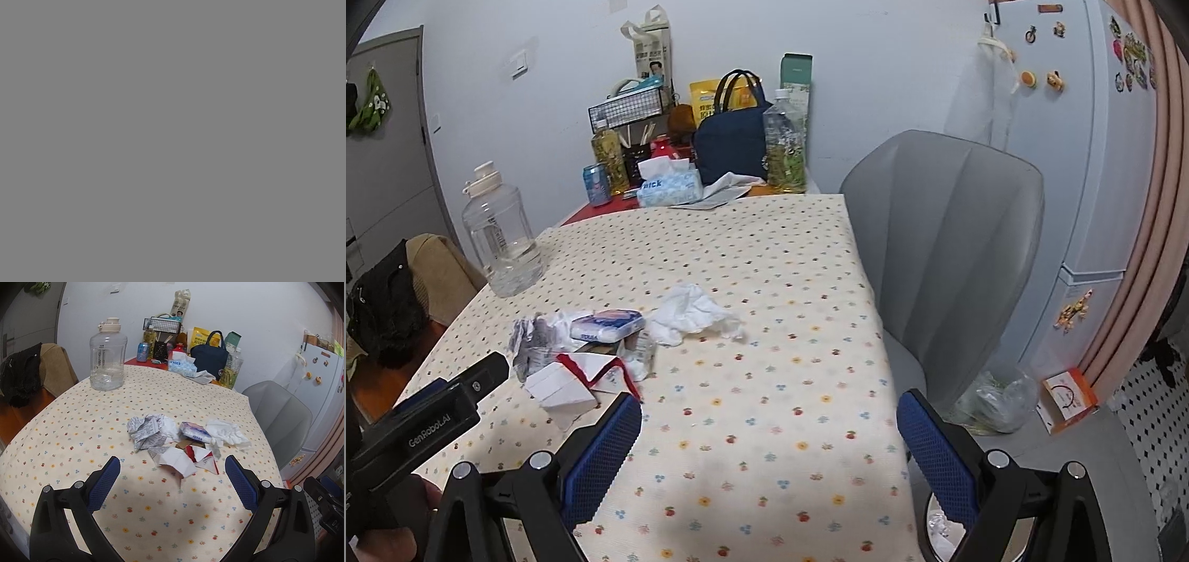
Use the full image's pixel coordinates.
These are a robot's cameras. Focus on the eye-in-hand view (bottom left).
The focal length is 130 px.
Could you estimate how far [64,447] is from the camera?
0.609ft

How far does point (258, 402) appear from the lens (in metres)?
0.647

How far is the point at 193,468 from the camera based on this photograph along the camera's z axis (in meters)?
0.197

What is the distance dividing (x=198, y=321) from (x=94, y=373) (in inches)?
34.79

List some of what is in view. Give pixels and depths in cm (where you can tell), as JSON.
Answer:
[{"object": "navy bag", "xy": [209, 356], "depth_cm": 65.0}, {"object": "large clear water jug", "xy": [107, 357]}, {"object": "blue-white wrapper", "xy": [194, 432], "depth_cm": 23.4}, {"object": "torn red-and-white carton", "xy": [183, 460], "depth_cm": 18.9}, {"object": "dotted tablecloth", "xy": [85, 432], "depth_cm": 22.8}, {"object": "white tissue", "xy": [228, 434], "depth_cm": 28.2}]

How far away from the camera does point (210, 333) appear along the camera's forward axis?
2.060ft

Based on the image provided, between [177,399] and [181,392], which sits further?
[181,392]

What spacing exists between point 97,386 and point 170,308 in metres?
0.878

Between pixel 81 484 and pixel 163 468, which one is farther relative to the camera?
pixel 163 468

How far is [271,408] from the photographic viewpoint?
59.1 centimetres

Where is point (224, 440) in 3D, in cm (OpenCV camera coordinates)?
(11.8, 4.7, 27.7)

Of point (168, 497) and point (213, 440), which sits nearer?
point (168, 497)

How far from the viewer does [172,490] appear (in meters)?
0.184

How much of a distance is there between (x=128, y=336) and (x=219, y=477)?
1150 mm

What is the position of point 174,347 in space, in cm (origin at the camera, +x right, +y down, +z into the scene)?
(1.8, -53.0, 86.4)

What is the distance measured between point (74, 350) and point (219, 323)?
1.426m

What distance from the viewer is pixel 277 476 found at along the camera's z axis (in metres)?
0.234

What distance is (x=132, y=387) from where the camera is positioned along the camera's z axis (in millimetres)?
421
